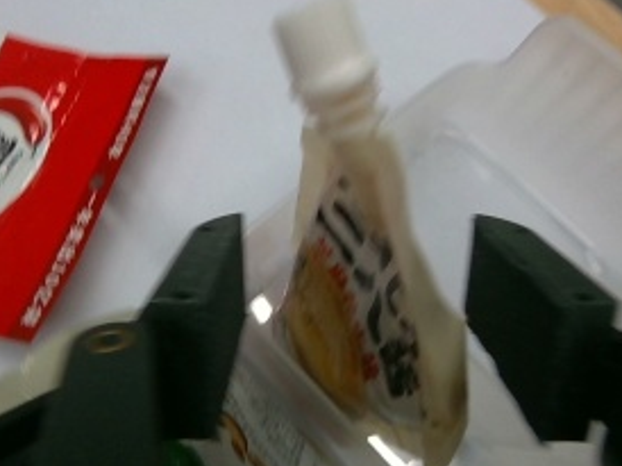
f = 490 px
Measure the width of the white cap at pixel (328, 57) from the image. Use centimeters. ~1.6cm
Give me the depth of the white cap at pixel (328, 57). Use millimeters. ~96mm
